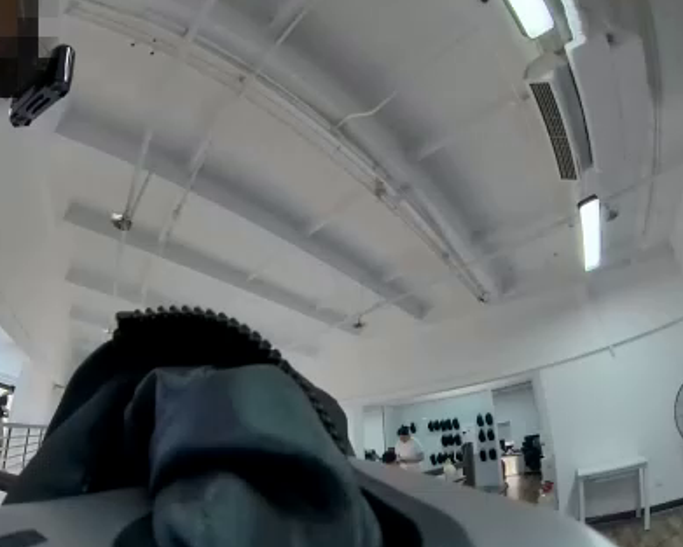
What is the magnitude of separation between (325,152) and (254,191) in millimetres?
932

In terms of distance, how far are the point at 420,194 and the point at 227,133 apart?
1.756 m

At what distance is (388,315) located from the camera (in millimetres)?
4750

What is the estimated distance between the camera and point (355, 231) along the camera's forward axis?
3177 mm

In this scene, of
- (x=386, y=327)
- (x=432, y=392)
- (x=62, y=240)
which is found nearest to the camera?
(x=62, y=240)

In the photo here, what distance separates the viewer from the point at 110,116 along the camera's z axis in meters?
1.680

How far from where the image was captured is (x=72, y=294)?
345.6 cm

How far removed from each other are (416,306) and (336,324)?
1.449 meters

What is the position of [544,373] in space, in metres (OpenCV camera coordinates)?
(3.127, 1.350, 3.393)

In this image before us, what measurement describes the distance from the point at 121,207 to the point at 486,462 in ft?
23.143

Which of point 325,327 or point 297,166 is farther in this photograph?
point 325,327

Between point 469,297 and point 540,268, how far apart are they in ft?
3.955

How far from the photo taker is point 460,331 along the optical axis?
168.53 inches

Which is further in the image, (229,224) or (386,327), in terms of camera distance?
(386,327)

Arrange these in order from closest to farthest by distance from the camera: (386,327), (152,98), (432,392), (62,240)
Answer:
(152,98), (62,240), (432,392), (386,327)

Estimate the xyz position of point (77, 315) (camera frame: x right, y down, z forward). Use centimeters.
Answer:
(-533.8, 61.2, 378.0)

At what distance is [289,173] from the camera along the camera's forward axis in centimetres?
248.3

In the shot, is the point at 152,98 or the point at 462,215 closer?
the point at 152,98

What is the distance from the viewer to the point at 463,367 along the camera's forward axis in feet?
13.146

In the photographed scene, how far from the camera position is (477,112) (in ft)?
6.299

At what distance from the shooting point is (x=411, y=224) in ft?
9.120

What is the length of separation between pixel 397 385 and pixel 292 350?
2.685 metres

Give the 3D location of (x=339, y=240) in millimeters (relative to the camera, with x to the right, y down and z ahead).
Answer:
(-18, -411, 3308)
